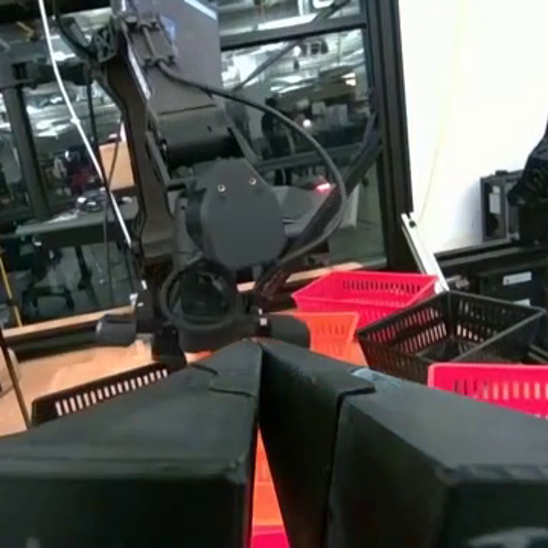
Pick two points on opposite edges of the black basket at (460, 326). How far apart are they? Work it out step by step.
Real size ~ 16.9 cm
Opposite edges: (364, 353), (544, 313)
Size in the image = sqrt((544 - 364)**2 + (353 - 313)**2) = 184 px
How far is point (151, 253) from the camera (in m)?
0.68
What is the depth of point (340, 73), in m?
3.21
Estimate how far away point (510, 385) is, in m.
0.37
